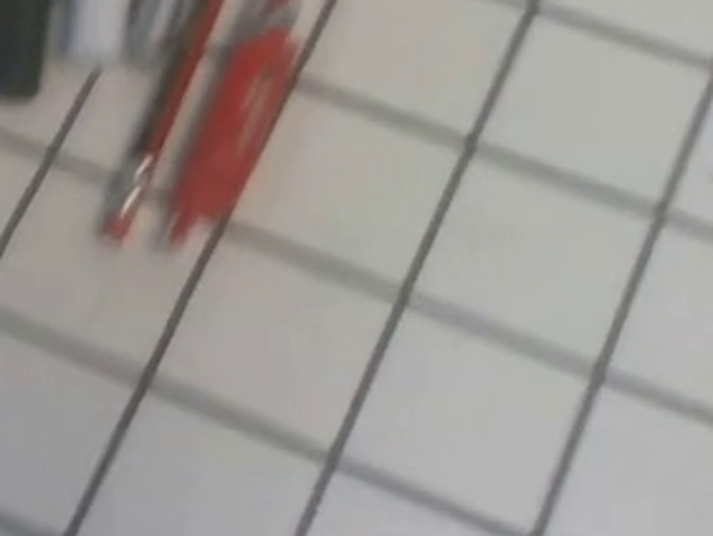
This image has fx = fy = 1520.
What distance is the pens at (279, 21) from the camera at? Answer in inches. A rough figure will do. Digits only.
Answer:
15
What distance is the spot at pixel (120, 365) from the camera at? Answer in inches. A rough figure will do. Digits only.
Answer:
14
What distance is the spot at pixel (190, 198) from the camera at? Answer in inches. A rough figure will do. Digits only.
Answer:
14
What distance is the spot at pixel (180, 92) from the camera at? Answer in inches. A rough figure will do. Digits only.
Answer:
15
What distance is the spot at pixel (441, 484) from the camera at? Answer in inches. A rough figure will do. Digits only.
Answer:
13
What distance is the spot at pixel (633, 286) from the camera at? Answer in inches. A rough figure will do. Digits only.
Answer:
14
